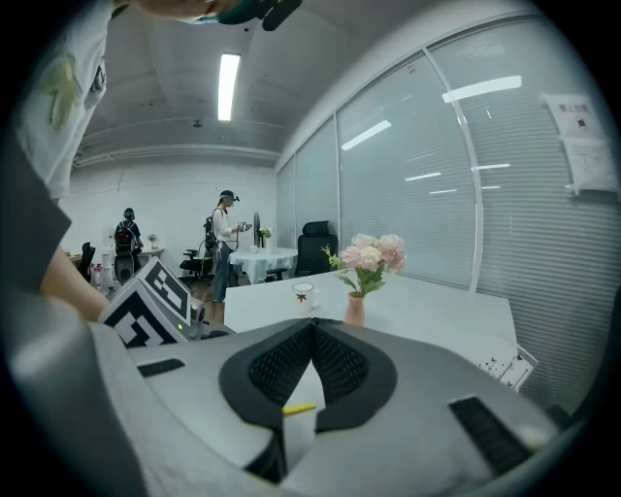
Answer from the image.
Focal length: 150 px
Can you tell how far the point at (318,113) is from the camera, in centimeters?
approximately 155.9 cm

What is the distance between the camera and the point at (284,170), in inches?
approximately 107.3 in

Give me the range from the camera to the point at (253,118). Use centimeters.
approximately 235.5 cm

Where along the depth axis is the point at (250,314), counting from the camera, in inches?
approximately 19.2 in

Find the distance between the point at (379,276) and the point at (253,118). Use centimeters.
approximately 364.0 cm

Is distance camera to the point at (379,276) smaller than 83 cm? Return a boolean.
true

